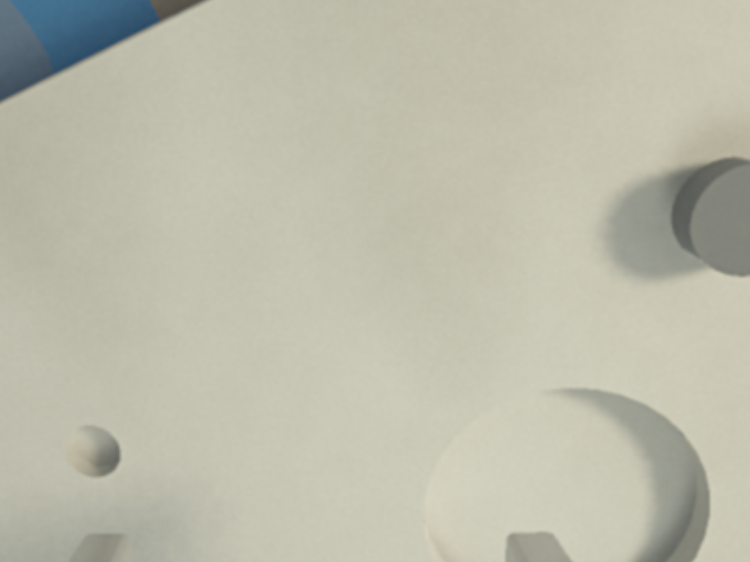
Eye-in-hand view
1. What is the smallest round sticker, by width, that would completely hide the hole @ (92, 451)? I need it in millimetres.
11
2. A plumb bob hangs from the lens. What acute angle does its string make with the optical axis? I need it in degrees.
15
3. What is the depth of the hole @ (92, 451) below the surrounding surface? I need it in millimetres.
4
